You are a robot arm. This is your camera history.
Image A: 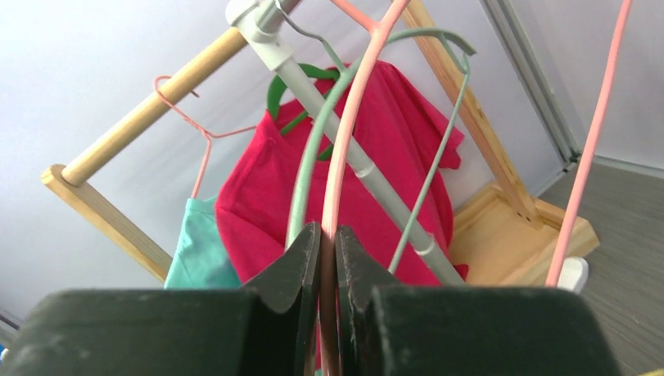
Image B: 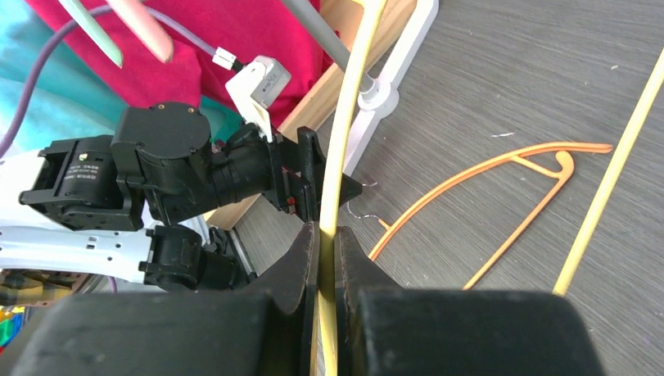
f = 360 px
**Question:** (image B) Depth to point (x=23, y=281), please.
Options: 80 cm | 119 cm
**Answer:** 80 cm

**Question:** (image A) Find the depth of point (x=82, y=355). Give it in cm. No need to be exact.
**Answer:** 3 cm

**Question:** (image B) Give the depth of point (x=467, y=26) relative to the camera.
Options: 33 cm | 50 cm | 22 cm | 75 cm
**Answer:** 50 cm

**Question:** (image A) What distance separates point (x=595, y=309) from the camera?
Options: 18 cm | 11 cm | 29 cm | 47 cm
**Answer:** 47 cm

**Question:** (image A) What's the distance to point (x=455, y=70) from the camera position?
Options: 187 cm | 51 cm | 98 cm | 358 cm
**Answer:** 51 cm

